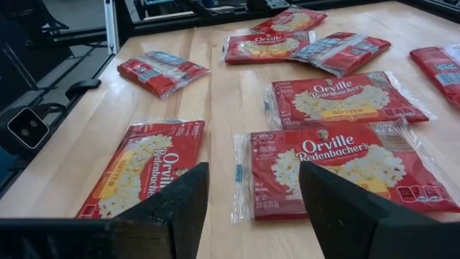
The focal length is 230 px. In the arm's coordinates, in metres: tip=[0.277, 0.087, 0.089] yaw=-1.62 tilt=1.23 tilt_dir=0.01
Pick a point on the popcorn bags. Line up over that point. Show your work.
Popcorn bags: at (345, 165)
Going straight down, the gripper lands at: (266, 257)
Error right in the picture ≈ 0.082 m
Error up in the picture ≈ 0.072 m
Picture right, in the arm's axes = (cos(yaw), sin(yaw)) = (cos(-1.62), sin(-1.62)) = (-0.049, -0.999)
Picture up, in the arm's axes = (-sin(yaw), cos(yaw)) = (0.999, -0.049)
Move = error right × picture right + error up × picture up = 0.082 × (-0.049, -0.999) + 0.072 × (0.999, -0.049) = (0.068, -0.085) m
Goal = tip + move = (0.277, 0.087) + (0.068, -0.085) = (0.345, 0.002) m
Length of the move = √(0.068² + (-0.085)²) = 0.109 m
Lined up already (within 0.02 m)? 0.109 ≥ 0.02, so no
